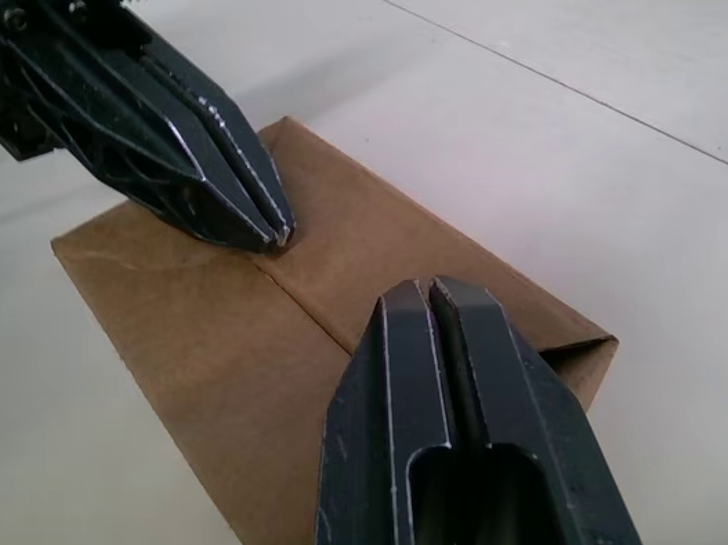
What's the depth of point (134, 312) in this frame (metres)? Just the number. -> 0.115
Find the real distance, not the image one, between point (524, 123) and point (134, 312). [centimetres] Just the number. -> 19.1
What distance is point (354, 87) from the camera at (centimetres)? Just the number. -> 27.0
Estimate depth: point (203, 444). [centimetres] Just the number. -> 9.5
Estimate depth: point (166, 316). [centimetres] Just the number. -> 11.3
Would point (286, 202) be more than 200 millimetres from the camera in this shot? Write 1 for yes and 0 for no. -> 0
